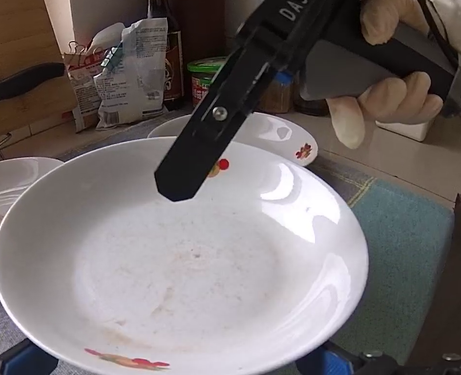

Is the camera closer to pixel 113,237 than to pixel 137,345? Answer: no
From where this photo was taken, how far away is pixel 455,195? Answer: roughly 380 millimeters
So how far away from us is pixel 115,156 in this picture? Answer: roughly 207 millimeters
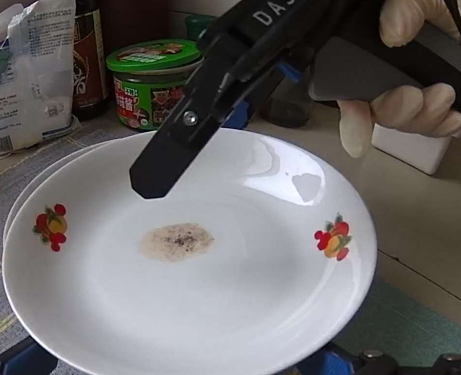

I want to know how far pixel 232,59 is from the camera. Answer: roughly 103 millimeters
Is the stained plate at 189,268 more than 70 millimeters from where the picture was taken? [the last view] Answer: yes
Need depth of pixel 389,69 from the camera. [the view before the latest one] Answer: roughly 176 millimeters
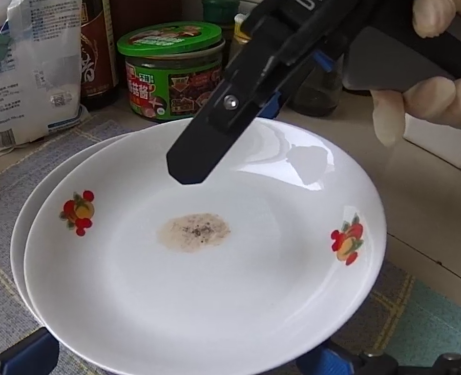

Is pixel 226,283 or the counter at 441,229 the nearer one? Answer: pixel 226,283
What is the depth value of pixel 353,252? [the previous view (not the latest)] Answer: roughly 144 millimeters
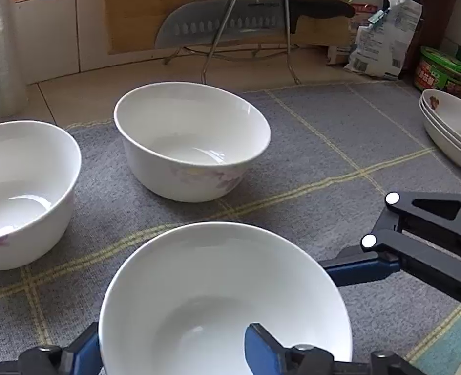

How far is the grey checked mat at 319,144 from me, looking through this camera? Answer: roughly 356 millimeters
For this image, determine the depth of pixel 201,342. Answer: roughly 158 millimeters
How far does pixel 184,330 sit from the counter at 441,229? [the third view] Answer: roughly 233 millimeters
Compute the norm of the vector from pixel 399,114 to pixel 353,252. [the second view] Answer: roughly 76 millimeters
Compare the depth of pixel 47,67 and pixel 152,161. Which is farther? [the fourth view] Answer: pixel 47,67
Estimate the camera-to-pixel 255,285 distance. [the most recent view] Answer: roughly 168 millimeters
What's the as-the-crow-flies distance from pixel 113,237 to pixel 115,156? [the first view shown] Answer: roughly 52 millimeters
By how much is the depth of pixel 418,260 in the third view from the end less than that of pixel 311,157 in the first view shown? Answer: 96 millimeters
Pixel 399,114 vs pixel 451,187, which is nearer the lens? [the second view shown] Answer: pixel 399,114
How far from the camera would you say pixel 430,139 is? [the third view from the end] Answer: roughly 347 millimeters
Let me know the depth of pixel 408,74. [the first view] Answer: roughly 177 millimeters
